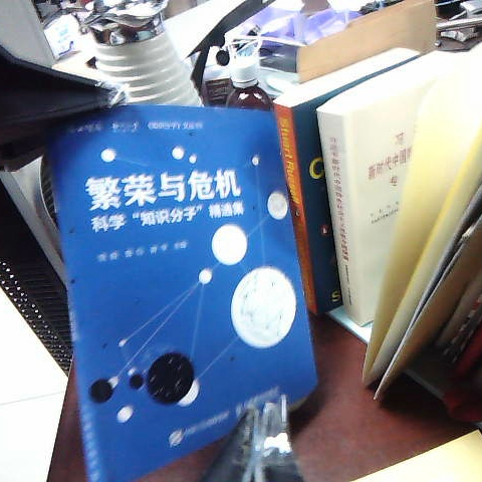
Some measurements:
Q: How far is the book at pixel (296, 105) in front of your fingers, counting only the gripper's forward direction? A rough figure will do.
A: Depth-wise, along the approach, the book at pixel (296, 105) lies in front of the fingers by 0.25 m.
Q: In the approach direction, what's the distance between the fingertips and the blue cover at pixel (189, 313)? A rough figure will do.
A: The approach depth from the fingertips to the blue cover at pixel (189, 313) is about 0.17 m.
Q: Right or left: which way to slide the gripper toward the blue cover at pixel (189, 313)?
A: Measured against the claw, the blue cover at pixel (189, 313) lies left.
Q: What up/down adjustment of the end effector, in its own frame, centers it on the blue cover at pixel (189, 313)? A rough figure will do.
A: For the arm to point straight at the blue cover at pixel (189, 313), its up/down shift in gripper coordinates is 0.12 m down.
